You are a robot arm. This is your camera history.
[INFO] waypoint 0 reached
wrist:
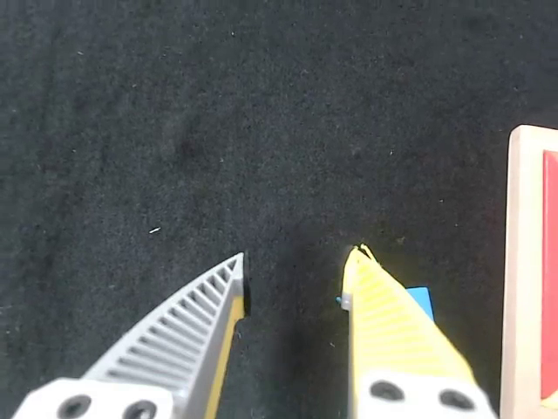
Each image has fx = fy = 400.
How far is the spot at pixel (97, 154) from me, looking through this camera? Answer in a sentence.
The spot at pixel (97, 154) sits 6.7 in from the camera.

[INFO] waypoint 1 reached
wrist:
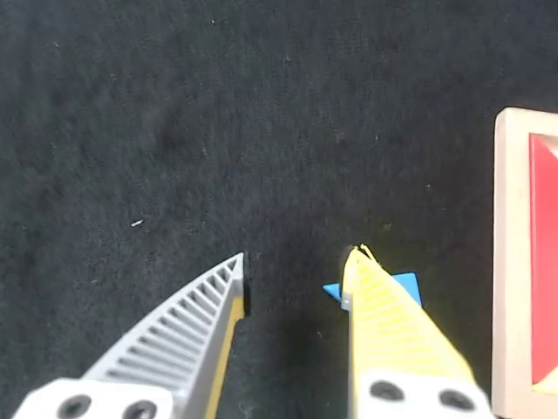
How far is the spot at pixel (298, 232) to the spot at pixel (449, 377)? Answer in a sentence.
A string stretched from the spot at pixel (298, 232) to the spot at pixel (449, 377) would measure 3.4 in.

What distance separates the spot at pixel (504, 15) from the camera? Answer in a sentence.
The spot at pixel (504, 15) sits 7.2 in from the camera.

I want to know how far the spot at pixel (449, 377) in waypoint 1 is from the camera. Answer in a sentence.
By my estimate, the spot at pixel (449, 377) in waypoint 1 is 3.1 in from the camera.

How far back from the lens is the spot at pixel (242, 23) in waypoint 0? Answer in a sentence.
The range from the camera to the spot at pixel (242, 23) in waypoint 0 is 7.3 in.

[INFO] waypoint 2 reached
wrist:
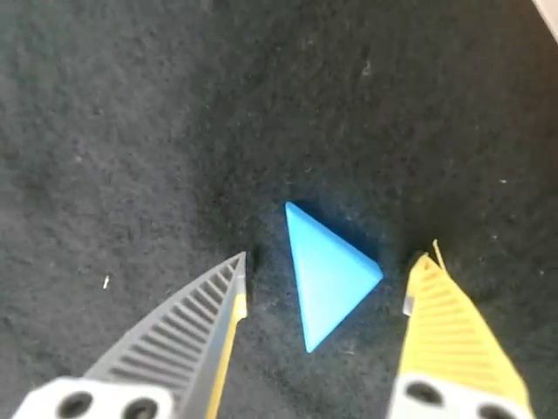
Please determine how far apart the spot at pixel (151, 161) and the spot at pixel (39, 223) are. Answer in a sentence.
The distance from the spot at pixel (151, 161) to the spot at pixel (39, 223) is 1.6 in.

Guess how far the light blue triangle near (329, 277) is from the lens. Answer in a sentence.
Measured from the camera, the light blue triangle near (329, 277) is 4.4 in away.

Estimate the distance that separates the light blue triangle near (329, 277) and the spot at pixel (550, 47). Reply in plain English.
Straight-line distance, the light blue triangle near (329, 277) to the spot at pixel (550, 47): 3.1 in.

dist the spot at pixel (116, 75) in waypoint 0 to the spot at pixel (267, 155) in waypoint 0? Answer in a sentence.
Taking depth into account, the spot at pixel (116, 75) in waypoint 0 and the spot at pixel (267, 155) in waypoint 0 are 3.0 in apart.

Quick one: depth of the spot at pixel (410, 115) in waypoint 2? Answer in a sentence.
The camera's distance to the spot at pixel (410, 115) in waypoint 2 comes out to 4.0 in.

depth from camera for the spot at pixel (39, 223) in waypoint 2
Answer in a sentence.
The range from the camera to the spot at pixel (39, 223) in waypoint 2 is 4.7 in.

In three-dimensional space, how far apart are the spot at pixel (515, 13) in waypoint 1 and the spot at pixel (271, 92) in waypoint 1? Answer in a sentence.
The real-world distance between the spot at pixel (515, 13) in waypoint 1 and the spot at pixel (271, 92) in waypoint 1 is approximately 4.7 in.

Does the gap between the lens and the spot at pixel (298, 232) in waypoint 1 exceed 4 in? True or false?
True

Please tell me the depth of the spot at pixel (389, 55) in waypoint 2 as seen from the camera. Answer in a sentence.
The camera sees the spot at pixel (389, 55) in waypoint 2 at a depth of 3.8 in.

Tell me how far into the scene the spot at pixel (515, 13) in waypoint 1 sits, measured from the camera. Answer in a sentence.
The z-distance from the camera to the spot at pixel (515, 13) in waypoint 1 is 7.2 in.

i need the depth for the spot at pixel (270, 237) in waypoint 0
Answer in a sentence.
From the lens, the spot at pixel (270, 237) in waypoint 0 is about 6.3 in away.

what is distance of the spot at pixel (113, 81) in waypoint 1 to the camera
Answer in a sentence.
The photo places the spot at pixel (113, 81) in waypoint 1 at a depth of 6.8 in.

